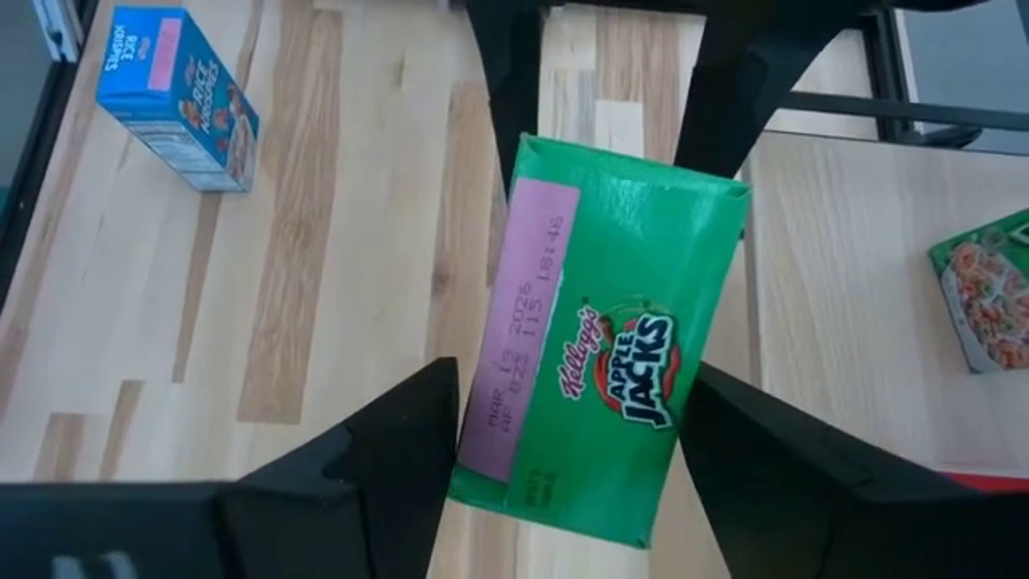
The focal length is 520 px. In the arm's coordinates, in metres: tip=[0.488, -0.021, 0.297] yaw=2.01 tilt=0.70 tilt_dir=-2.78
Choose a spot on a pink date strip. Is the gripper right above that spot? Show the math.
Pink date strip: pixel (544, 201)
Going straight down, the gripper lands at: (568, 381)
Gap right in the image ≈ -0.007 m
Gap up in the image ≈ 0.027 m
Image right, in the arm's axes = (cos(yaw), sin(yaw)) = (cos(2.01), sin(2.01)) = (-0.425, 0.905)
Image up, in the arm's axes = (-sin(yaw), cos(yaw)) = (-0.905, -0.425)
Move = gap right · image right + gap up · image up = -0.007 · (-0.425, 0.905) + 0.027 · (-0.905, -0.425) = (-0.021, -0.018) m
Target = tip + move = (0.488, -0.021) + (-0.021, -0.018) = (0.467, -0.039) m
Distance to move = √((-0.021)² + (-0.018)²) = 0.028 m
Lined up (within 0.02 m)? 0.028 ≥ 0.02, so no
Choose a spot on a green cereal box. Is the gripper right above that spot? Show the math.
Green cereal box: pixel (623, 222)
Going straight down, the gripper lands at: (568, 381)
Gap right in the image ≈ 0.006 m
Gap up in the image ≈ 0.023 m
Image right, in the arm's axes = (cos(yaw), sin(yaw)) = (cos(2.01), sin(2.01)) = (-0.425, 0.905)
Image up, in the arm's axes = (-sin(yaw), cos(yaw)) = (-0.905, -0.425)
Move = gap right · image right + gap up · image up = 0.006 · (-0.425, 0.905) + 0.023 · (-0.905, -0.425) = (-0.023, -0.004) m
Target = tip + move = (0.488, -0.021) + (-0.023, -0.004) = (0.465, -0.025) m
Distance to move = √((-0.023)² + (-0.004)²) = 0.023 m
Lined up (within 0.02 m)? 0.023 ≥ 0.02, so no
